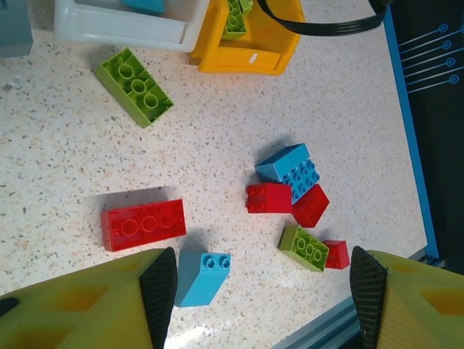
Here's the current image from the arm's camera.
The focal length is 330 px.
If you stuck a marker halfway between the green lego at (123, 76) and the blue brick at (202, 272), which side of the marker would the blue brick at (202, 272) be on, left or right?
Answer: right
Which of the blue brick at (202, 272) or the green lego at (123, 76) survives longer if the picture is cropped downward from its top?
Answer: the blue brick
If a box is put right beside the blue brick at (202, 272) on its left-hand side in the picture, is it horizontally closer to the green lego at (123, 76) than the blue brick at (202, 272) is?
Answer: yes
